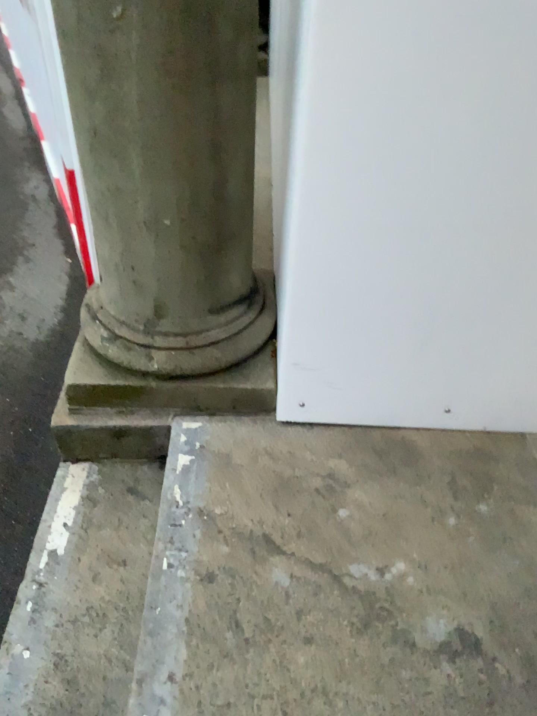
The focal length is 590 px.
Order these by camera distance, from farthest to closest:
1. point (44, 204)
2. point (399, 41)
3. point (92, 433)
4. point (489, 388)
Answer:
point (44, 204) → point (92, 433) → point (489, 388) → point (399, 41)

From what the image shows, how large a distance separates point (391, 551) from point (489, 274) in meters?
0.66

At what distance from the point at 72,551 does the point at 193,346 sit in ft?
1.95

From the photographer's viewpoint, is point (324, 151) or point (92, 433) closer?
point (324, 151)

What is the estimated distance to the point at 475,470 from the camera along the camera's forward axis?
1511 millimetres

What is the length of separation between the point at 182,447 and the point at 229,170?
27.6 inches

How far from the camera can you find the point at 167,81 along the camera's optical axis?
1.14m

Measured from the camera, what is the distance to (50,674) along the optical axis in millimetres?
1275

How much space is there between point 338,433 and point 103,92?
0.99 m

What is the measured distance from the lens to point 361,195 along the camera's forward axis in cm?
117

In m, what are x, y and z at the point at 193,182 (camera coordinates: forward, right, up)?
(1.30, -0.16, 0.37)

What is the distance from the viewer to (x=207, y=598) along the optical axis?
125 centimetres

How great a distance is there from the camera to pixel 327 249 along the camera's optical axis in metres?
1.26

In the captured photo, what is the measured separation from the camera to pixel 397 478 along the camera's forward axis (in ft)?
4.89

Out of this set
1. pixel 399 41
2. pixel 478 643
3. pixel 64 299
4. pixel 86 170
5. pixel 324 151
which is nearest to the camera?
pixel 399 41

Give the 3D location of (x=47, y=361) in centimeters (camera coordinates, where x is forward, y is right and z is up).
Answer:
(208, -77, -4)

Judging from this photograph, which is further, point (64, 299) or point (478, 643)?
point (64, 299)

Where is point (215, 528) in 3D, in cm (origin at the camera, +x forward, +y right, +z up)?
(137, -12, -41)

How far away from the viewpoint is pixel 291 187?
3.86ft

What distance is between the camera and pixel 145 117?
3.87 feet

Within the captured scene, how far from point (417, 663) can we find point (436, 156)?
99 cm

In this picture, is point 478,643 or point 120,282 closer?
point 478,643

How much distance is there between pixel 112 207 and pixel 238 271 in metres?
0.38
